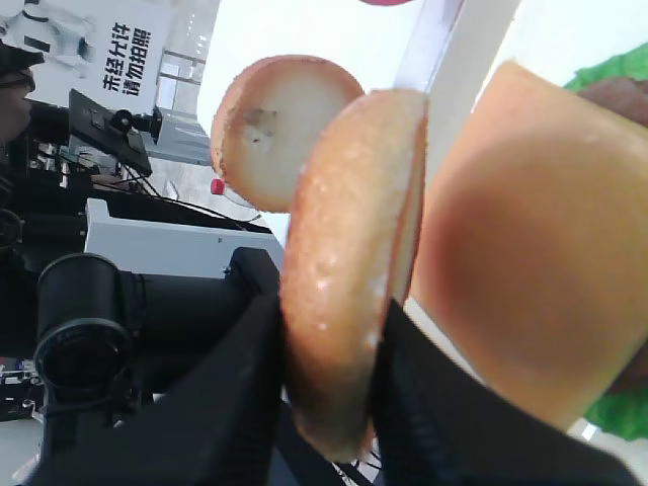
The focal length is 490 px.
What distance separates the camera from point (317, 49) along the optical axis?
39.5 cm

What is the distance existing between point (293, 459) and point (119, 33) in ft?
7.849

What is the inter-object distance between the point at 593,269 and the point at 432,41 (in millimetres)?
150

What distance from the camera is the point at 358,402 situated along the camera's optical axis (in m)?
0.100

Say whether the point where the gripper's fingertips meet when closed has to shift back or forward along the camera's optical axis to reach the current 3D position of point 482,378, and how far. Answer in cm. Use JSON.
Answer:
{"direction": "forward", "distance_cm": 3.5}

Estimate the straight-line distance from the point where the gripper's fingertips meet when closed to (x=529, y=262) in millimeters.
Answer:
65

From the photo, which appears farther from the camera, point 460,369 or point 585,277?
point 585,277

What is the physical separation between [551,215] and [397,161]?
68mm

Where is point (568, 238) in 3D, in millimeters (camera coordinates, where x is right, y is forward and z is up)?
(66, 135, -3)

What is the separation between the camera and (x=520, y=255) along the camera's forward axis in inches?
5.80

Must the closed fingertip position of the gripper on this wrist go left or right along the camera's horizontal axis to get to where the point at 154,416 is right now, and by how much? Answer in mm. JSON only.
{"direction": "left", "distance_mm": 24}

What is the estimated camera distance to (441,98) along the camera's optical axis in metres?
0.241

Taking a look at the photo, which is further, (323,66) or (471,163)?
(323,66)

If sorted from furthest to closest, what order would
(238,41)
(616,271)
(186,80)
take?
(186,80) → (238,41) → (616,271)

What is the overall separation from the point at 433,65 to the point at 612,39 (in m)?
0.075

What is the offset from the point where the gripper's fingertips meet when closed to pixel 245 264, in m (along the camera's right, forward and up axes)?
(-0.072, 0.316, -0.008)

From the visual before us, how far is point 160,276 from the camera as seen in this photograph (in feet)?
1.352

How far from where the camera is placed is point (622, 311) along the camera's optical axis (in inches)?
4.86

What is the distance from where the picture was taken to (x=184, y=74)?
9.560 feet

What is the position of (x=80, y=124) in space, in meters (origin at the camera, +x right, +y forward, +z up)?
(-0.493, 0.997, 0.207)

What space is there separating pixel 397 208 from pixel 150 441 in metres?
0.056

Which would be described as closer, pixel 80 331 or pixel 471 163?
pixel 471 163

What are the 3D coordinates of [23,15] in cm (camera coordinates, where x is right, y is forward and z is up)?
(-131.1, 215.0, 91.6)

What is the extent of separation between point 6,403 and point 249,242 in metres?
3.337

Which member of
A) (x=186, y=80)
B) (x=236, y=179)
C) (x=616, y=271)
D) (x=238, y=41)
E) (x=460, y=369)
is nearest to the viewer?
(x=460, y=369)

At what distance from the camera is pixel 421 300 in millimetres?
182

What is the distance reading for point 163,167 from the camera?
145.18 inches
